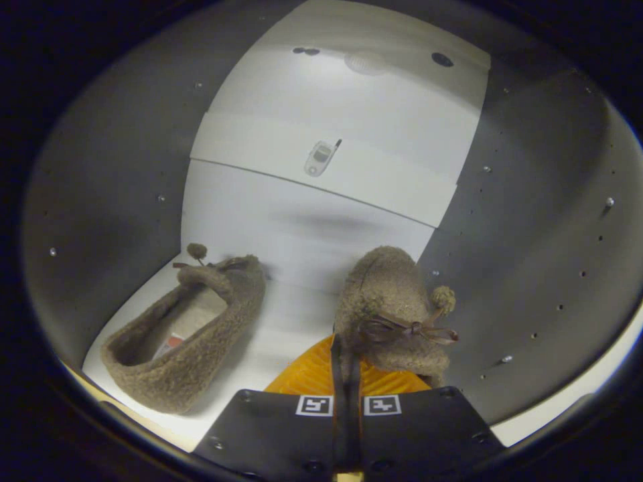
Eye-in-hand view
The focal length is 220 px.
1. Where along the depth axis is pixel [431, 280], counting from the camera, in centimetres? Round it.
25 cm
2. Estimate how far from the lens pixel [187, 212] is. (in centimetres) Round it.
27 cm
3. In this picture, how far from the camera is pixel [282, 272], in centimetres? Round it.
32 cm
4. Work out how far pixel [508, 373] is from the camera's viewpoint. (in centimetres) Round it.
9 cm
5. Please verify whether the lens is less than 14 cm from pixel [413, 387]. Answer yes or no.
Yes
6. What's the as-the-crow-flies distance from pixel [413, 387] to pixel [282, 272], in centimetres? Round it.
26 cm
